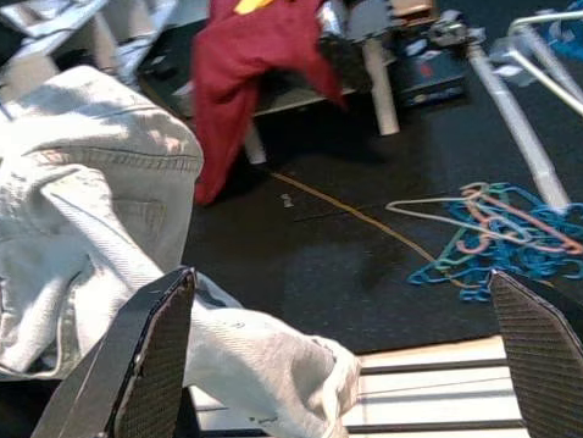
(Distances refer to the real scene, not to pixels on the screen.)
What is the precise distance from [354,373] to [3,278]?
0.761 feet

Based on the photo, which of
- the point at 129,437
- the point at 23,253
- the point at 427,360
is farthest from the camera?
the point at 427,360

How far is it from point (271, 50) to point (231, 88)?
0.142m

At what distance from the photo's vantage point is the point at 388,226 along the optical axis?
1250 mm

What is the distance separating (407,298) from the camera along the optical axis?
107.0cm

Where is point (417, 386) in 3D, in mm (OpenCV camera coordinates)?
(233, 308, 900)

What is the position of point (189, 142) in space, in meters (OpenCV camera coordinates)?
(-0.069, -0.052, 0.334)

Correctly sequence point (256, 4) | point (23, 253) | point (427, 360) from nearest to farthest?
1. point (23, 253)
2. point (427, 360)
3. point (256, 4)

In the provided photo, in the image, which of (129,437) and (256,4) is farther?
(256,4)

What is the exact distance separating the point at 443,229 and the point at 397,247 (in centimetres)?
11.9

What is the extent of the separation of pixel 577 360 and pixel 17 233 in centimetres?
27.2

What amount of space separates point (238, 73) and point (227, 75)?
3.2 centimetres

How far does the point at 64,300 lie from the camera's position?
287 mm

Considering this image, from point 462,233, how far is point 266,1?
0.810 metres

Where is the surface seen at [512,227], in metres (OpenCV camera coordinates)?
(0.502, 0.019, 1.099)

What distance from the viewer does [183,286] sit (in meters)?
0.102

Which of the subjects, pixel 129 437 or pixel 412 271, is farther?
pixel 412 271

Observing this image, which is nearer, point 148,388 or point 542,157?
point 148,388

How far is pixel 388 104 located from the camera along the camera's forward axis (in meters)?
1.486

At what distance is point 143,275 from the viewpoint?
10.00 inches

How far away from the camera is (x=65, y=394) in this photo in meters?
0.076

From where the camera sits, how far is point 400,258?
3.809 ft

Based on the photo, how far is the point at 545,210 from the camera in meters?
1.115
